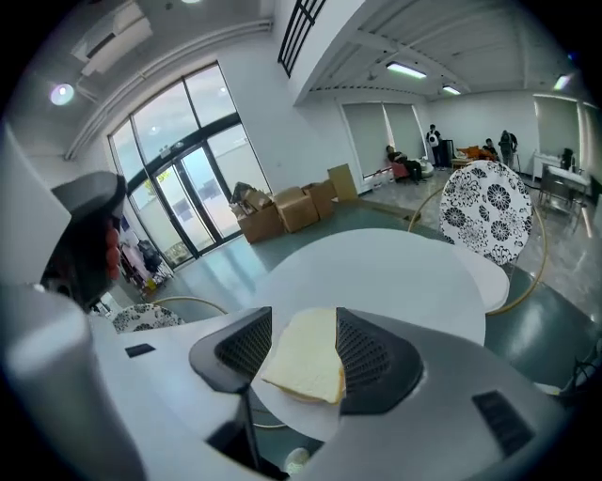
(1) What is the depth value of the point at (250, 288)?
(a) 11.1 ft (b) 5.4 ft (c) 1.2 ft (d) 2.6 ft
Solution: (b)
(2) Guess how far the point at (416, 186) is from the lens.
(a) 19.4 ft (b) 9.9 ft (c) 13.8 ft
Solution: (b)
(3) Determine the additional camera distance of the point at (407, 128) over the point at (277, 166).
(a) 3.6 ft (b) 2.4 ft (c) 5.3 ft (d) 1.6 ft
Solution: (d)
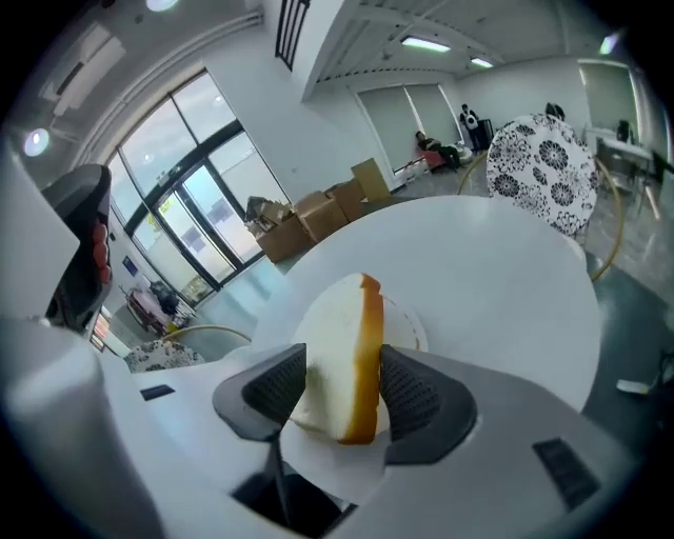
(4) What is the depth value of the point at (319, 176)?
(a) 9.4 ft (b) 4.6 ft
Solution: (a)
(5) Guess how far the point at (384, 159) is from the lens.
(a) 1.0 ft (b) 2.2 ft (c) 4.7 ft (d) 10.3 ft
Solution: (d)
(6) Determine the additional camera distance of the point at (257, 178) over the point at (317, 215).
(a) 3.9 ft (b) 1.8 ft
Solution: (b)
